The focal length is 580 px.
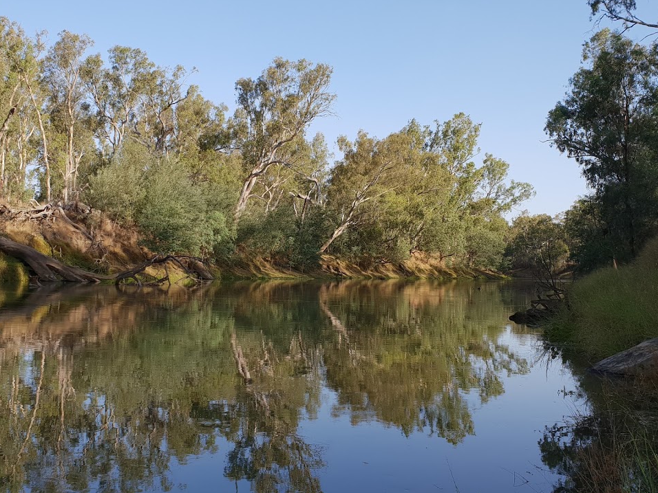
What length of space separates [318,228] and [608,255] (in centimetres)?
3469

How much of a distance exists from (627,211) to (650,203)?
109cm

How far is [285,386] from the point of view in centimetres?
969

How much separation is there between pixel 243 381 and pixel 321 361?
2.66m

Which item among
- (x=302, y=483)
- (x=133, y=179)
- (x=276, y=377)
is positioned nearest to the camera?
(x=302, y=483)

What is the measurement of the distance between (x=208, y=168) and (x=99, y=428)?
52.0m

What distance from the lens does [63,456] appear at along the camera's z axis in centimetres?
602

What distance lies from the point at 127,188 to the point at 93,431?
35.9 m

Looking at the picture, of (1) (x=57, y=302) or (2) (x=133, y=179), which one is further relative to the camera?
(2) (x=133, y=179)

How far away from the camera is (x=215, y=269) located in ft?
152

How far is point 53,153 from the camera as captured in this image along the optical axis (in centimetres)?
5899

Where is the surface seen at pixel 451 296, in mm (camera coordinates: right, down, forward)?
(7912, 3190, 37625)

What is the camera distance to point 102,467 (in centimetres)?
579

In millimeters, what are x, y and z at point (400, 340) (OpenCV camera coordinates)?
(1936, 2539, 15727)

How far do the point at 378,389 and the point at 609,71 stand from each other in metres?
26.7

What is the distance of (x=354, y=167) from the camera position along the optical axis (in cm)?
6016

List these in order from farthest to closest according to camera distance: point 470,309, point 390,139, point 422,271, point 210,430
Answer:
point 422,271
point 390,139
point 470,309
point 210,430

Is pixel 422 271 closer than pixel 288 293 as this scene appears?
No

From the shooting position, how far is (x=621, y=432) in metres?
7.03

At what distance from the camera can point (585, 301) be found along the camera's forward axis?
15.6 metres

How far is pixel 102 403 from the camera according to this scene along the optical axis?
26.8ft

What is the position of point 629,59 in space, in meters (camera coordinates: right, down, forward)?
(15.35, -9.57, 29.86)

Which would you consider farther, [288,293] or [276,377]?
[288,293]
